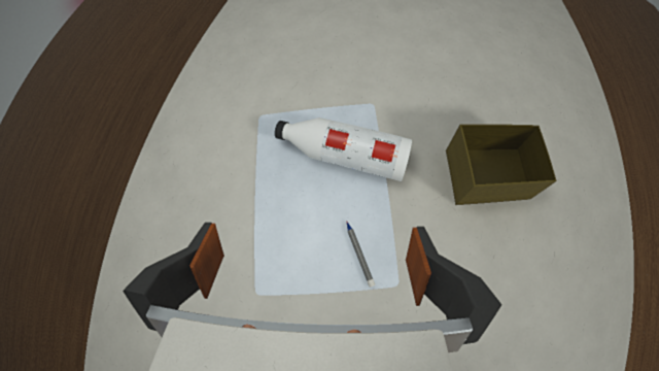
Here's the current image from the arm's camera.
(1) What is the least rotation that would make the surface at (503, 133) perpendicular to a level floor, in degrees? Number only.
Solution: 0
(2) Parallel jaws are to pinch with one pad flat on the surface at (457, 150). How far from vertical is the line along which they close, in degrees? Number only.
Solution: 90
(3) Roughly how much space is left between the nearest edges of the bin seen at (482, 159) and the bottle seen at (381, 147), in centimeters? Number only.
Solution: 7
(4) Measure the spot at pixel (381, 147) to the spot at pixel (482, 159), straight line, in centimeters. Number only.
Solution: 19
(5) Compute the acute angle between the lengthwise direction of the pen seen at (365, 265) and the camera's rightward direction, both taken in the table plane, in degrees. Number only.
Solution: 70
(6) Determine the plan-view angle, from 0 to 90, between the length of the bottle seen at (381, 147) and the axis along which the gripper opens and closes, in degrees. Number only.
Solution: 17
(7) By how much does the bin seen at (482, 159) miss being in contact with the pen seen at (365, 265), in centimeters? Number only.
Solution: 16
